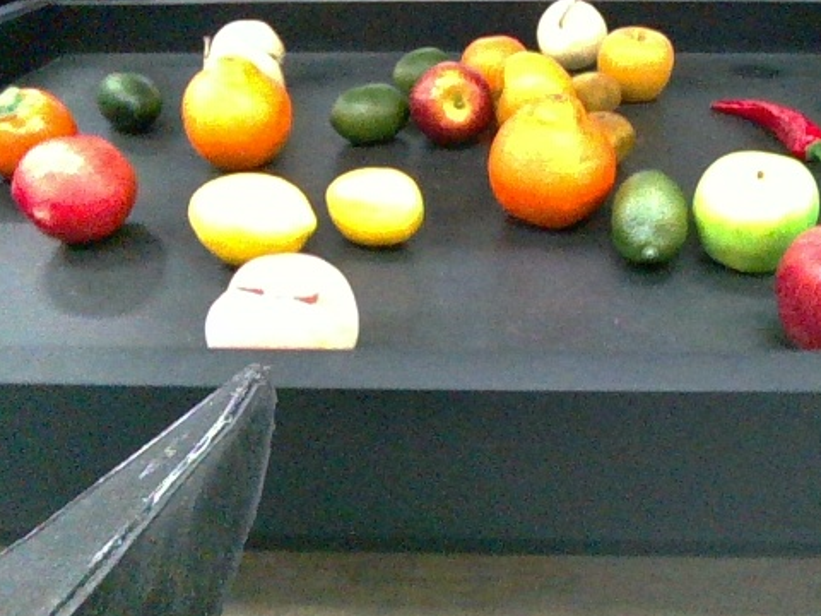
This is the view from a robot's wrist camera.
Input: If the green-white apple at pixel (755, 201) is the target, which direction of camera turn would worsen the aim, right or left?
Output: left
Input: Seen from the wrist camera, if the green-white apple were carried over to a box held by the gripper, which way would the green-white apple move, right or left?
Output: left
